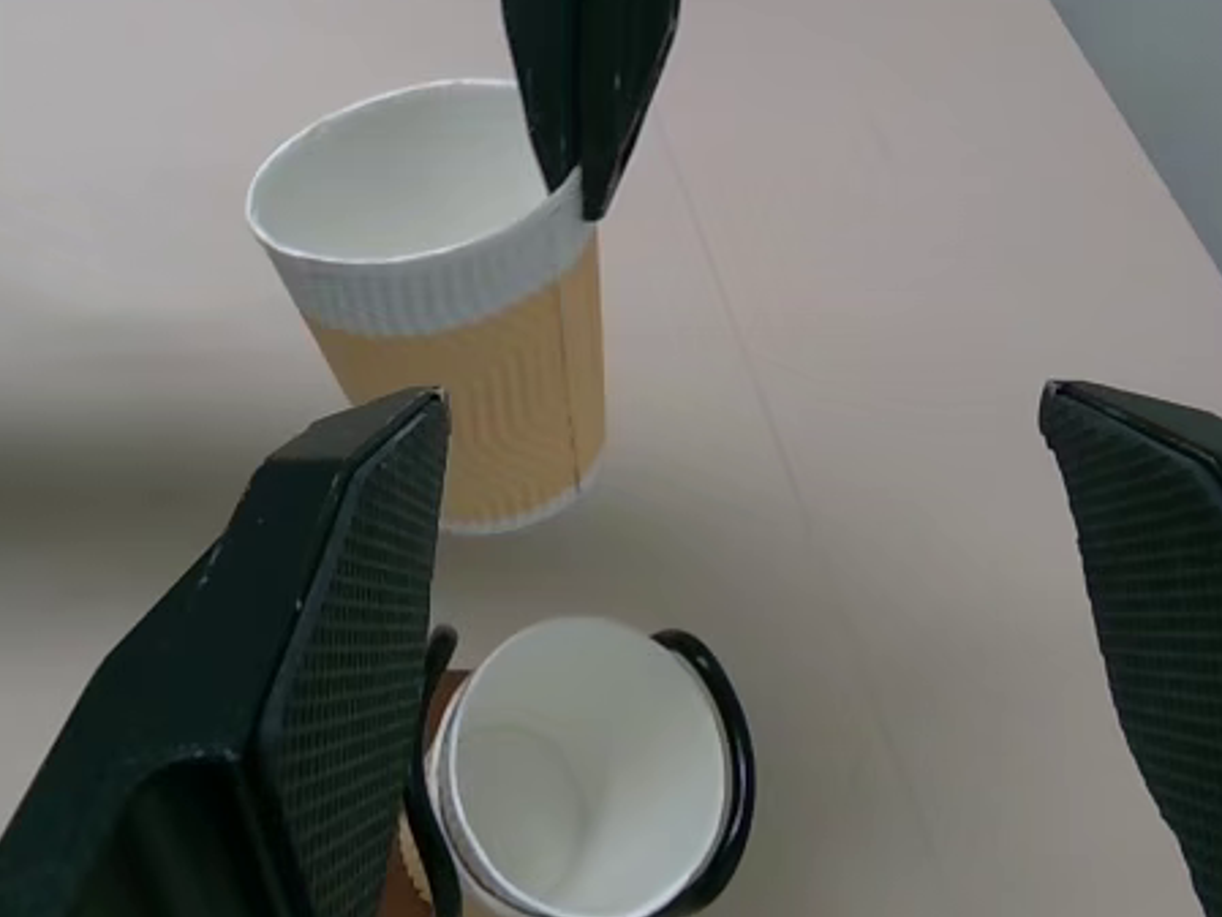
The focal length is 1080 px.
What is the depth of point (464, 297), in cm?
20.4
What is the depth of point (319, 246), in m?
0.247
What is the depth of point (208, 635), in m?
0.064
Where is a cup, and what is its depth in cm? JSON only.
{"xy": [499, 308], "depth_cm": 20.9}
